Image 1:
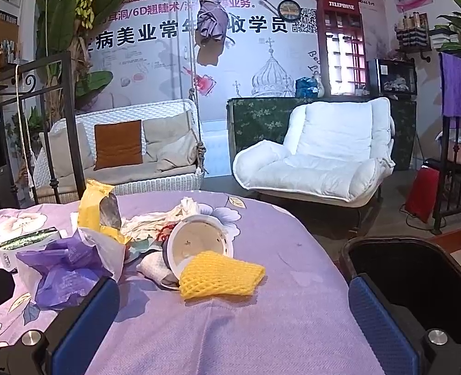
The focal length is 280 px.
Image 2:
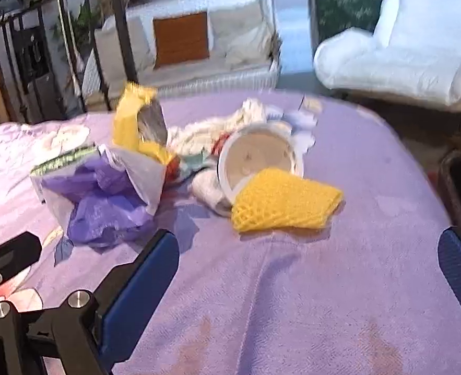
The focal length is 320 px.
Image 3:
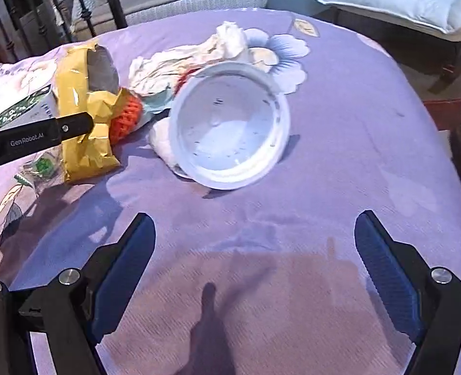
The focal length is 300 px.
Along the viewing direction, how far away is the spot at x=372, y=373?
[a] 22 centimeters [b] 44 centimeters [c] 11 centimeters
[c]
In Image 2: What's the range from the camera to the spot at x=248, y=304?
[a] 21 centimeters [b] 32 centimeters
[a]
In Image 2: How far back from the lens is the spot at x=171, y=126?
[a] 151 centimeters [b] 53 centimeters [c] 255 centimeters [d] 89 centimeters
[b]
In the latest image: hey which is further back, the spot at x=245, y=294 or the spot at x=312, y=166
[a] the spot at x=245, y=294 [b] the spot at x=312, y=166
[b]
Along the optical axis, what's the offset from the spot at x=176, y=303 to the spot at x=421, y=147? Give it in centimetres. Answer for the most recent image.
3 centimeters.
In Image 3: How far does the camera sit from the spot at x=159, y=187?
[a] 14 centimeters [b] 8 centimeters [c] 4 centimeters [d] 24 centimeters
[d]
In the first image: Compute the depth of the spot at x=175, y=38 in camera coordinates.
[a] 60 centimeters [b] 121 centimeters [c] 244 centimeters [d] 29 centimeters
[c]
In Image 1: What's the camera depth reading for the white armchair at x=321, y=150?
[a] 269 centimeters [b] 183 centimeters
[b]
